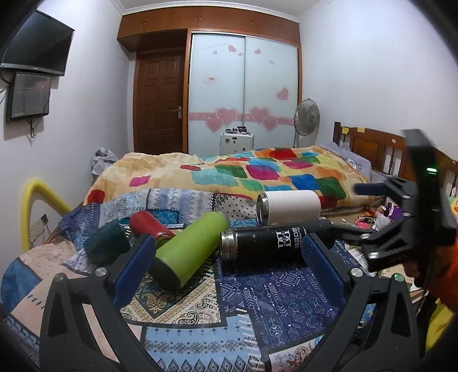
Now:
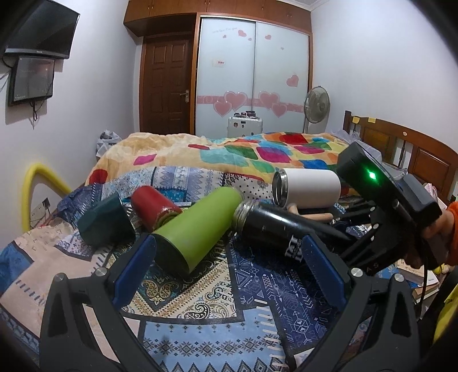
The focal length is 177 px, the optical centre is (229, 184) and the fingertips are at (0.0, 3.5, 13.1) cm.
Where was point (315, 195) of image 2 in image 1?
[296, 214]
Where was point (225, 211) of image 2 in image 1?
[212, 234]
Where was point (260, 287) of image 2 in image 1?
[242, 298]
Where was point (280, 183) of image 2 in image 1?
[262, 205]
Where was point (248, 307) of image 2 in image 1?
[230, 315]
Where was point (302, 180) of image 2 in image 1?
[283, 202]
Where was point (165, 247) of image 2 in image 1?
[161, 267]
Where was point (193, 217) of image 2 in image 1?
[183, 240]
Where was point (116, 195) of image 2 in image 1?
[117, 221]
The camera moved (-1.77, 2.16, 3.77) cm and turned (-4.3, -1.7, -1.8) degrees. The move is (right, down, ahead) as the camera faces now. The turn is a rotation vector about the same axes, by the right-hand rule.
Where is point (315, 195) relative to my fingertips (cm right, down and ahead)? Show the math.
In image 1: (296, 214)
Lens distortion: too large to triangulate
Depth: about 30.4 cm
Right of the camera: about 16.2 cm
Down from the camera: about 2.1 cm
From the fingertips = (right, down, depth) - fingertips = (16.2, 2.1, 30.4) - (0.0, 3.5, 13.1) = (16.2, -1.4, 17.3) cm
Would the fingertips close on that exact spot? no
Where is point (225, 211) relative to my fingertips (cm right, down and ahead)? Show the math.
In image 1: (212, 234)
Lens distortion: small
With the camera's turn undone = (212, 234) rotated by (4.3, 1.7, 1.8) degrees = (216, 219)
Disparity in x = 216 - 225 = -9 px, too small to triangulate
Depth: about 24.6 cm
Right of the camera = (x - centre x) * depth / focal length = (225 - 229) * 24.6 / 177 = -0.6 cm
Down from the camera = (y - centre y) * depth / focal length = (211 - 184) * 24.6 / 177 = 3.8 cm
From the fingertips = (right, down, depth) - fingertips = (-0.6, 3.8, 24.6) - (0.0, 3.5, 13.1) = (-0.6, 0.3, 11.5) cm
Would the fingertips close on that exact spot? no
